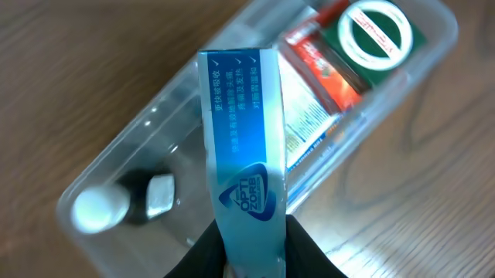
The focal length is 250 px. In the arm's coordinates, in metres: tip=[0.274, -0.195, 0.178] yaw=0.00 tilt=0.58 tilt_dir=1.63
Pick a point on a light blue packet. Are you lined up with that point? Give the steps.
Light blue packet: pixel (244, 147)
Spot straight below the gripper: (247, 228)
Offset right in the image ≈ 0.001 m
Offset up in the image ≈ 0.028 m
Image right, in the arm's axes = (cos(yaw), sin(yaw)) = (cos(0.00), sin(0.00)) = (1.000, 0.000)
Image up, in the arm's axes = (-sin(yaw), cos(yaw)) = (0.000, 1.000)
Move = offset right × image right + offset up × image up = 0.001 × (1.000, 0.000) + 0.028 × (0.000, 1.000) = (0.001, 0.028) m
Goal = tip + move = (0.274, -0.195) + (0.001, 0.028) = (0.275, -0.167) m
Length of the move = √(0.001² + 0.028²) = 0.028 m
Lined up (within 0.02 m)? 0.028 ≥ 0.02, so no
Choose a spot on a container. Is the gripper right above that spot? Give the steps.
Container: pixel (116, 147)
Spot straight below the gripper: (247, 228)
Offset right in the image ≈ -0.110 m
Offset up in the image ≈ 0.040 m
Image right, in the arm's axes = (cos(yaw), sin(yaw)) = (cos(0.00), sin(0.00)) = (1.000, 0.000)
Image up, in the arm's axes = (-sin(yaw), cos(yaw)) = (0.000, 1.000)
Move = offset right × image right + offset up × image up = -0.110 × (1.000, 0.000) + 0.040 × (0.000, 1.000) = (-0.110, 0.040) m
Goal = tip + move = (0.274, -0.195) + (-0.110, 0.040) = (0.164, -0.155) m
Length of the move = √((-0.110)² + 0.040²) = 0.117 m
Lined up (within 0.02 m)? 0.117 ≥ 0.02, so no
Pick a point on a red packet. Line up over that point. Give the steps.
Red packet: pixel (321, 66)
Spot straight below the gripper: (247, 228)
Offset right in the image ≈ 0.060 m
Offset up in the image ≈ 0.116 m
Image right, in the arm's axes = (cos(yaw), sin(yaw)) = (cos(0.00), sin(0.00)) = (1.000, 0.000)
Image up, in the arm's axes = (-sin(yaw), cos(yaw)) = (0.000, 1.000)
Move = offset right × image right + offset up × image up = 0.060 × (1.000, 0.000) + 0.116 × (0.000, 1.000) = (0.060, 0.116) m
Goal = tip + move = (0.274, -0.195) + (0.060, 0.116) = (0.334, -0.079) m
Length of the move = √(0.060² + 0.116²) = 0.131 m
Lined up before moving (within 0.02 m)? 0.131 ≥ 0.02, so no
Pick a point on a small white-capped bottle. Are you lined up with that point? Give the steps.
Small white-capped bottle: pixel (100, 208)
Spot straight below the gripper: (247, 228)
Offset right in the image ≈ -0.102 m
Offset up in the image ≈ -0.004 m
Image right, in the arm's axes = (cos(yaw), sin(yaw)) = (cos(0.00), sin(0.00)) = (1.000, 0.000)
Image up, in the arm's axes = (-sin(yaw), cos(yaw)) = (0.000, 1.000)
Move = offset right × image right + offset up × image up = -0.102 × (1.000, 0.000) + (-0.004) × (0.000, 1.000) = (-0.102, -0.004) m
Goal = tip + move = (0.274, -0.195) + (-0.102, -0.004) = (0.172, -0.199) m
Length of the move = √((-0.102)² + (-0.004)²) = 0.102 m
Lined up (within 0.02 m)? 0.102 ≥ 0.02, so no
